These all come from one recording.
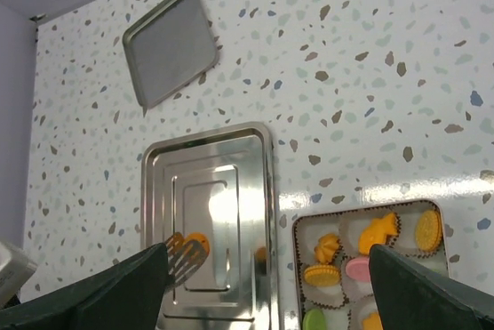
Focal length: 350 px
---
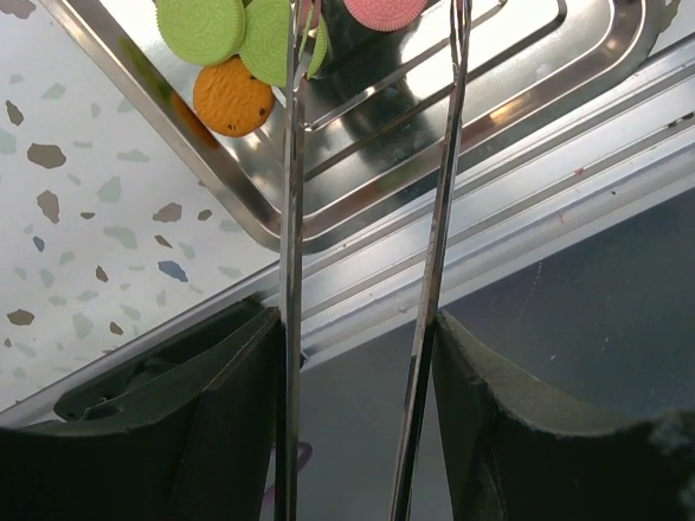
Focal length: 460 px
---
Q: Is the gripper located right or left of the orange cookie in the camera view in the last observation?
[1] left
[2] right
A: 2
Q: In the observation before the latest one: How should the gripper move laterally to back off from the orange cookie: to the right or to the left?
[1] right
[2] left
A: 2
